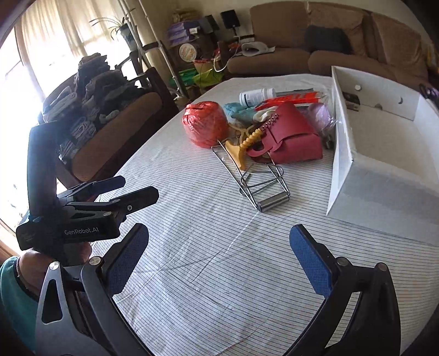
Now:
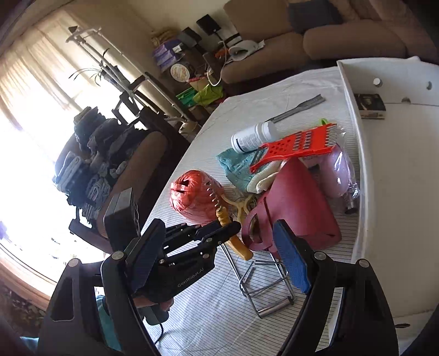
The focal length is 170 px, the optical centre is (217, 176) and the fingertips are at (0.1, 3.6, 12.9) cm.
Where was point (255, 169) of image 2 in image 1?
[260, 109]
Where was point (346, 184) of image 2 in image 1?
[326, 122]
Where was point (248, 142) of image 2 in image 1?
[254, 98]
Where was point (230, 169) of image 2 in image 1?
[235, 112]
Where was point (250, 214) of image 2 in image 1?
[252, 133]
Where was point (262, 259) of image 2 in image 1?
[257, 169]
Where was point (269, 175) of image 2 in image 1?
[271, 110]
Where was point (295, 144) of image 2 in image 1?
[292, 97]
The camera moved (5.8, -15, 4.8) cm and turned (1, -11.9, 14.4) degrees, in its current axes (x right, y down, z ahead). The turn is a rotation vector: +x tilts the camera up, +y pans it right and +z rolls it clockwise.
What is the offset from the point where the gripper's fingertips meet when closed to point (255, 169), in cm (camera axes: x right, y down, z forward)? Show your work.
Match in image 1: (260, 109)
Lens distortion: too large to triangulate
Depth by eye ~ 26.4 cm
Right of the camera ~ 6.0 cm
Down from the camera ~ -1.2 cm
Offset = (right, down, depth) - fingertips = (6.0, -1.2, 26.4) - (0.1, 3.6, 12.9) = (5.9, -4.8, 13.5) cm
Between the fingers? no
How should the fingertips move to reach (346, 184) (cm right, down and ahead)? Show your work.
Match in image 1: (326, 122)
Lens distortion: too large to triangulate
Depth by eye ~ 15.1 cm
Right of the camera ~ 14.5 cm
Down from the camera ~ 0.9 cm
Offset = (right, down, depth) - fingertips = (14.5, 0.9, 15.1) - (0.1, 3.6, 12.9) = (14.4, -2.7, 2.2) cm
Between the fingers? no
